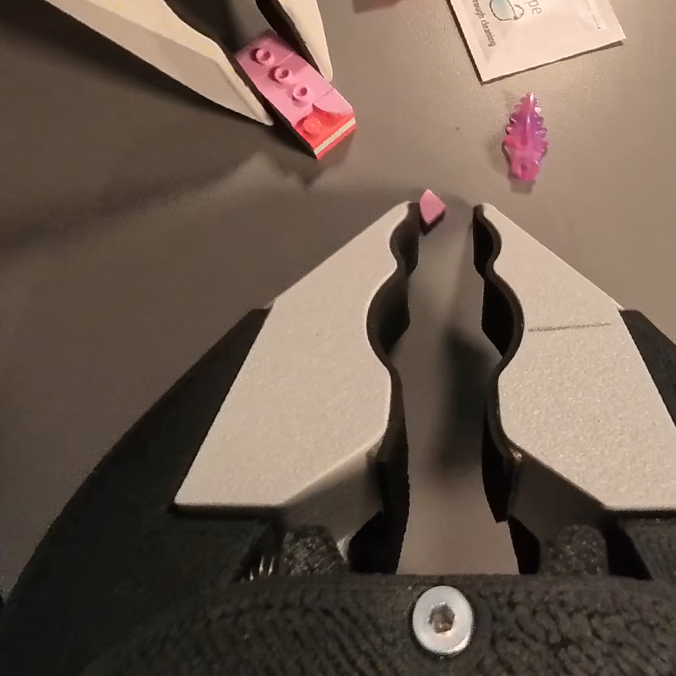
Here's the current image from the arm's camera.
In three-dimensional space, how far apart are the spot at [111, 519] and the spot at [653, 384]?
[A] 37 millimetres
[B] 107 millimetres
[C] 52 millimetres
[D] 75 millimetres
D
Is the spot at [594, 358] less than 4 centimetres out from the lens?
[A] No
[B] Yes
A
